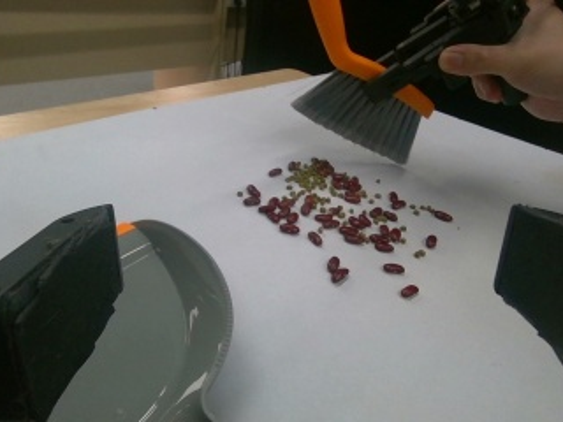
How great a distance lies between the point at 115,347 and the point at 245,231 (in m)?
0.129

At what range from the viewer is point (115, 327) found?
0.205m

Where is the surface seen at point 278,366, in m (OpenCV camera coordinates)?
(-0.002, 0.084, 0.206)

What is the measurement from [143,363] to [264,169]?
0.758 ft

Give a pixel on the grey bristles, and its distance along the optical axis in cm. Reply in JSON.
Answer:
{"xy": [361, 109], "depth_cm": 39.0}

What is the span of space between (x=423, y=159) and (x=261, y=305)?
314 millimetres

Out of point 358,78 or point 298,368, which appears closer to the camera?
point 298,368

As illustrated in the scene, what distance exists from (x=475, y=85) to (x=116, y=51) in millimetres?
1523

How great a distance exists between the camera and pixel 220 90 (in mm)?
602

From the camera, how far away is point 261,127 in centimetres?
47.0

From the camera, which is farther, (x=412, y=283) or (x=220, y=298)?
(x=412, y=283)

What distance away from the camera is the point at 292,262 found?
277 millimetres

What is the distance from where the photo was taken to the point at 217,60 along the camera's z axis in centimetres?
186.9

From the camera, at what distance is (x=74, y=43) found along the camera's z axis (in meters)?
1.390

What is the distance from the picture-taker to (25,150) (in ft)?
1.124

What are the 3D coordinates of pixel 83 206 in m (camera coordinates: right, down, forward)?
(-0.154, -0.003, 0.291)

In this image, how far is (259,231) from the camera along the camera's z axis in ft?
0.984

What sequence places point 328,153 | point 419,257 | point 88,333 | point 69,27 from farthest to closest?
point 69,27 → point 328,153 → point 419,257 → point 88,333
